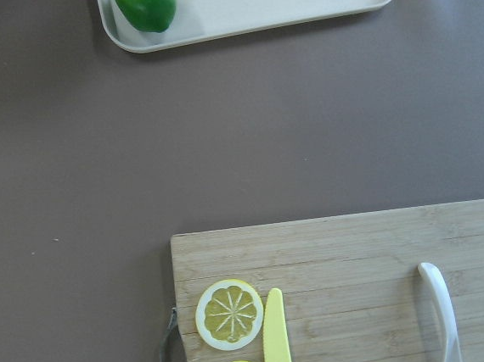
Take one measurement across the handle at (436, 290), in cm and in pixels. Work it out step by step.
Real size ≈ 7.0 cm
Opposite edges: (427, 263), (454, 341)
Size in the image = √((454 − 427)² + (341 − 263)²) = 83 px
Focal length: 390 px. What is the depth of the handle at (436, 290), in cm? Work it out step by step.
Depth = focal length × real size ÷ size in the image = 390 × 7.0 ÷ 83 = 32.9 cm
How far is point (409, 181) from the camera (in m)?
0.392
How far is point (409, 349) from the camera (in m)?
0.350
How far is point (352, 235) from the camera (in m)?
0.361
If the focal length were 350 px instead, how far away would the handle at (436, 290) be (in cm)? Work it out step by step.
Depth = focal length × real size ÷ size in the image = 350 × 7.0 ÷ 83 = 29.5 cm
